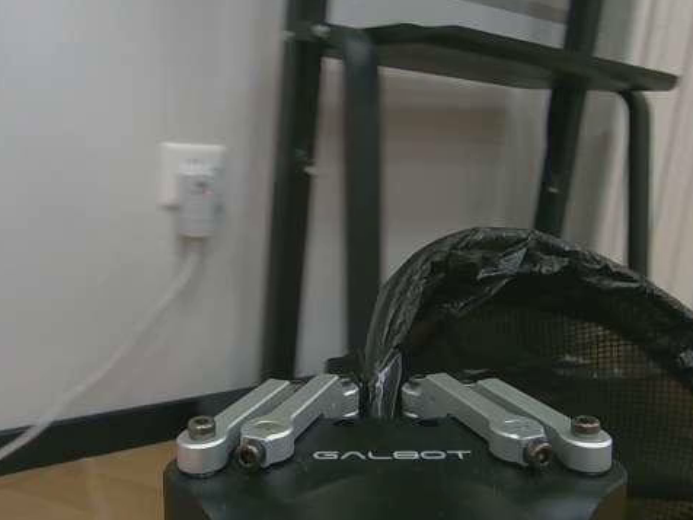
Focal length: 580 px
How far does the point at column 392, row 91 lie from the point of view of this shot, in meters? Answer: 0.888 m.
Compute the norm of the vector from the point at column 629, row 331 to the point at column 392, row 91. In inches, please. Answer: 26.5 in.
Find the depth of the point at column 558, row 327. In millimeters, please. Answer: 293 mm.
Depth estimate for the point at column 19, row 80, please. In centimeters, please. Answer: 63.5 cm.
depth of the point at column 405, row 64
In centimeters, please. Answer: 76.7 cm.
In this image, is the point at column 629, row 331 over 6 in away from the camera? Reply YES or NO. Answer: YES.
